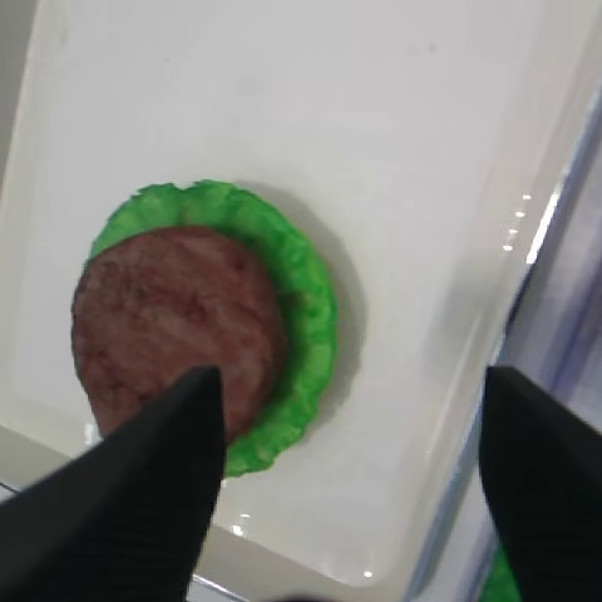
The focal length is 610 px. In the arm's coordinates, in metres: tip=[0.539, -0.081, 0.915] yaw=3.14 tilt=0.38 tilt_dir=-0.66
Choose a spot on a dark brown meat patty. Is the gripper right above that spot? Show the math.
Dark brown meat patty: pixel (176, 300)
Spot straight below the gripper: (446, 298)
Offset right in the picture ~ -0.093 m
Offset up in the picture ~ 0.002 m
Picture right, in the arm's axes = (cos(yaw), sin(yaw)) = (cos(3.14), sin(3.14)) = (-1.000, 0.002)
Picture up, in the arm's axes = (-sin(yaw), cos(yaw)) = (-0.002, -1.000)
Move = offset right * picture right + offset up * picture up = -0.093 * (-1.000, 0.002) + 0.002 * (-0.002, -1.000) = (0.093, -0.002) m
Target = tip + move = (0.539, -0.081) + (0.093, -0.002) = (0.632, -0.083) m
Length of the move = sqrt(0.093**2 + (-0.002)**2) = 0.093 m
Lined up (within 0.02 m)? 0.093 >= 0.02, so no
